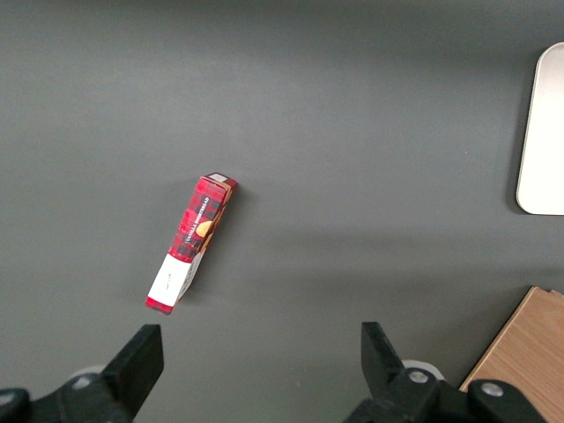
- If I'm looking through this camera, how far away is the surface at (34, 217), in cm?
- About 55.7 cm.
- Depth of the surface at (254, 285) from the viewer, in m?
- About 0.586 m.
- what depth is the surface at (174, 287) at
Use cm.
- About 50.2 cm.
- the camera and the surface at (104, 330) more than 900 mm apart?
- No.
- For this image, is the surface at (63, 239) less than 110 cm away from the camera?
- Yes.
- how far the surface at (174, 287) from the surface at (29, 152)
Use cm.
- About 31.9 cm.
